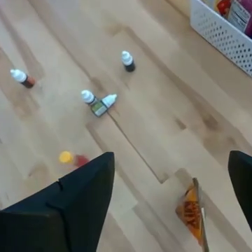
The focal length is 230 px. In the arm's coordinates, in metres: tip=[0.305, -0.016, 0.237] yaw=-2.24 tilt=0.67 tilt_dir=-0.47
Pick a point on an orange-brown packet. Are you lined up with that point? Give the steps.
Orange-brown packet: pixel (189, 211)
Going straight down, the gripper lands at: (187, 183)
Gap right in the picture ≈ 0.002 m
Gap up in the picture ≈ -0.035 m
Picture right, in the arm's axes = (cos(yaw), sin(yaw)) = (cos(-2.24), sin(-2.24)) = (-0.620, -0.784)
Picture up, in the arm's axes = (-sin(yaw), cos(yaw)) = (0.784, -0.620)
Move = gap right × picture right + gap up × picture up = 0.002 × (-0.620, -0.784) + (-0.035) × (0.784, -0.620) = (-0.029, 0.020) m
Target = tip + move = (0.305, -0.016) + (-0.029, 0.020) = (0.276, 0.004) m
Distance to move = √((-0.029)² + 0.020²) = 0.035 m
Lined up (within 0.02 m)? 0.035 ≥ 0.02, so no
